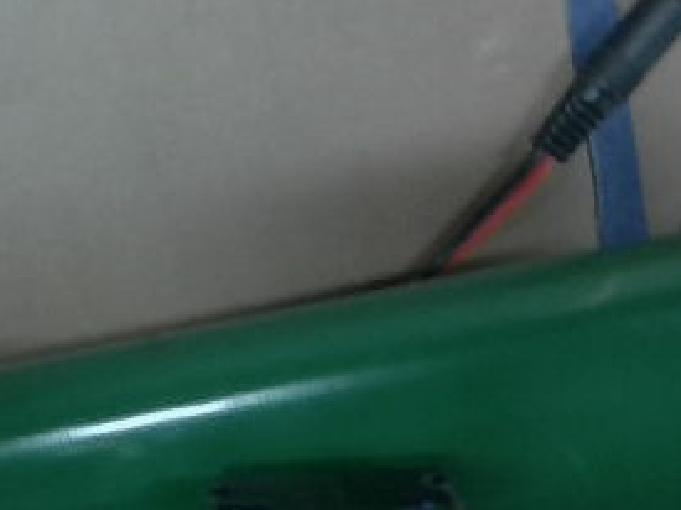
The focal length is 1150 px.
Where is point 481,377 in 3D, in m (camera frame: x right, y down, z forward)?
(0.020, 0.018, 0.168)

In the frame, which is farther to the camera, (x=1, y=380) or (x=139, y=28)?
(x=139, y=28)

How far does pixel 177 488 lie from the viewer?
167 mm

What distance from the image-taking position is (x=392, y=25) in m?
0.23

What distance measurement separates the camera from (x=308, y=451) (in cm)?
16.8

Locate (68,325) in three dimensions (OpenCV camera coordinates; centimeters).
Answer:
(-5.6, 1.5, 23.3)

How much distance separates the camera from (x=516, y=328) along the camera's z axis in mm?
169

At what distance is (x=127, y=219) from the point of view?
0.23 m

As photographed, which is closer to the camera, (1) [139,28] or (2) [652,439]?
(2) [652,439]

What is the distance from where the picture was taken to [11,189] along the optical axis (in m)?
0.23

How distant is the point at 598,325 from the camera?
6.65 inches

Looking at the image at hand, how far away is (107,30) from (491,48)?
7.6 centimetres

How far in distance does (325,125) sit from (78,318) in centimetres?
6.4

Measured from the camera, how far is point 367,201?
234 mm

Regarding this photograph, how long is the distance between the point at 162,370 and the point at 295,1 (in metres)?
0.09

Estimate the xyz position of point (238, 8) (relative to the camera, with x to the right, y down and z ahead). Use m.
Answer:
(-0.020, -0.048, 0.224)

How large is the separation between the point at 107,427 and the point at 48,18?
94 millimetres

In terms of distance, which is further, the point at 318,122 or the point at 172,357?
the point at 318,122

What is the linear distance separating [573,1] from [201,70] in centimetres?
7.4

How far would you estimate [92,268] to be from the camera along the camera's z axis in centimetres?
23.1

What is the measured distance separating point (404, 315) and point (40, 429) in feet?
0.18
